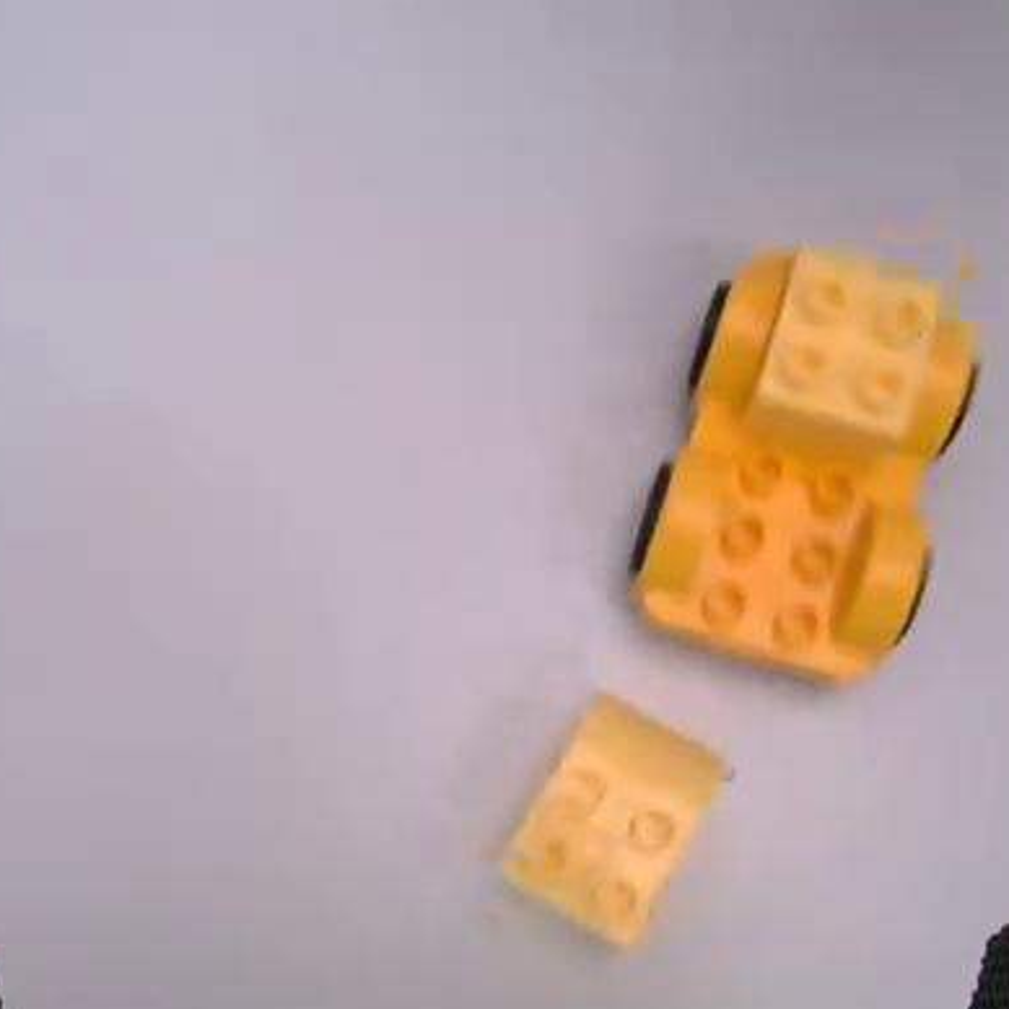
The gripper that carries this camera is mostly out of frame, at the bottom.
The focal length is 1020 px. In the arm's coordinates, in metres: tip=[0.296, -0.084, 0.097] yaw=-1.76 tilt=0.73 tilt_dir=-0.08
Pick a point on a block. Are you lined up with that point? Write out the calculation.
Block: pixel (603, 839)
Spot straight below the gripper: (547, 939)
Offset right in the picture ≈ 0.013 m
Offset up in the picture ≈ 0.020 m
Picture right, in the arm's axes = (cos(yaw), sin(yaw)) = (cos(-1.76), sin(-1.76)) = (-0.188, -0.982)
Picture up, in the arm's axes = (-sin(yaw), cos(yaw)) = (0.982, -0.188)
Move = offset right × picture right + offset up × picture up = 0.013 × (-0.188, -0.982) + 0.020 × (0.982, -0.188) = (0.017, -0.017) m
Goal = tip + move = (0.296, -0.084) + (0.017, -0.017) = (0.313, -0.101) m
Length of the move = √(0.017² + (-0.017)²) = 0.024 m
Lined up (within 0.02 m)? 0.024 ≥ 0.02, so no
